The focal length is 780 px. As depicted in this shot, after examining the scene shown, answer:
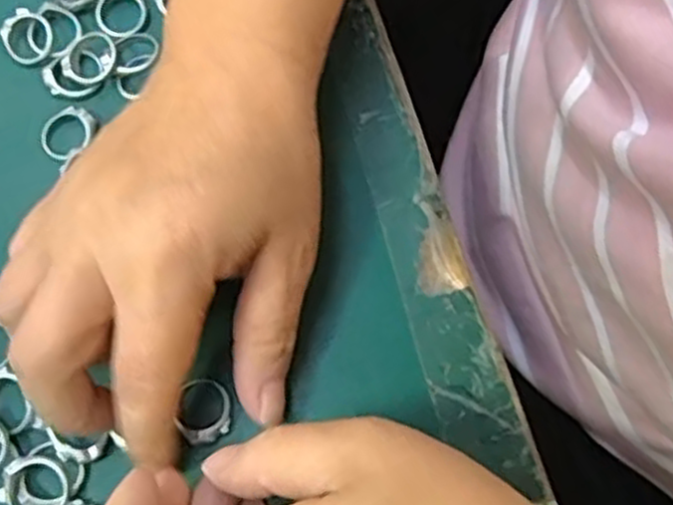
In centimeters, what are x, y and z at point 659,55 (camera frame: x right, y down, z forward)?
(9.4, -5.8, 22.6)

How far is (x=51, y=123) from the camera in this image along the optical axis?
0.300m

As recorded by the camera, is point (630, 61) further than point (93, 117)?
No

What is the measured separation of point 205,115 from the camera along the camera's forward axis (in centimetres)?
23.4

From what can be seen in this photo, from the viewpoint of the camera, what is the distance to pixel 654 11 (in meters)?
0.226

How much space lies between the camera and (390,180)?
289mm

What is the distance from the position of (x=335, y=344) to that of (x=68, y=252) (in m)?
0.095

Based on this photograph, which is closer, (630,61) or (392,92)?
(630,61)

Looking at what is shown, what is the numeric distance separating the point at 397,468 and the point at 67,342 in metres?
0.100

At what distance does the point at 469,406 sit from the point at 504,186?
0.120m

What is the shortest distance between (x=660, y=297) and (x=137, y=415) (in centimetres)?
15.3

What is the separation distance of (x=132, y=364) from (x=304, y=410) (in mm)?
65

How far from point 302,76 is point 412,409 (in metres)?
0.116

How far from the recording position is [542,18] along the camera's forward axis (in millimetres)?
329

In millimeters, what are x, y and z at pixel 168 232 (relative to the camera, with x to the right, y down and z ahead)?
(-47, -6, 218)

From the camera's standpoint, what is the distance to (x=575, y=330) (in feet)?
0.955

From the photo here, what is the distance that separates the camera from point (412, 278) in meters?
0.278

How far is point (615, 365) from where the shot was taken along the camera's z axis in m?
0.266

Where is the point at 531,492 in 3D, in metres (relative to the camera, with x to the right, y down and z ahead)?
(0.064, 0.078, 0.253)

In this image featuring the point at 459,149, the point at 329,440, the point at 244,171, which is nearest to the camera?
the point at 329,440

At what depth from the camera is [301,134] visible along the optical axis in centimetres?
24.4

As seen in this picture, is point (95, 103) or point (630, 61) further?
point (95, 103)

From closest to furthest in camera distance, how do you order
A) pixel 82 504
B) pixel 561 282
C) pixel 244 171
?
1. pixel 244 171
2. pixel 82 504
3. pixel 561 282
